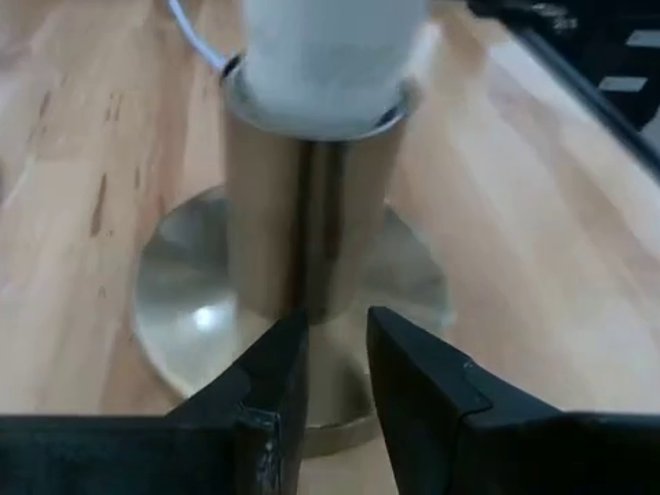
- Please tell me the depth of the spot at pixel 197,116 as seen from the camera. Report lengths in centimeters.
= 21.6
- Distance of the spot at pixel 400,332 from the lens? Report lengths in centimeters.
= 9.0
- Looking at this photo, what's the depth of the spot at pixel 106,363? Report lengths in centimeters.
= 12.5
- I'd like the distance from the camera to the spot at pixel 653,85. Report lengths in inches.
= 17.7
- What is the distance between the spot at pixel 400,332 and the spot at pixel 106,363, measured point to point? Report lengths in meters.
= 0.088
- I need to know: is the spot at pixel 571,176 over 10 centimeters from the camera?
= Yes
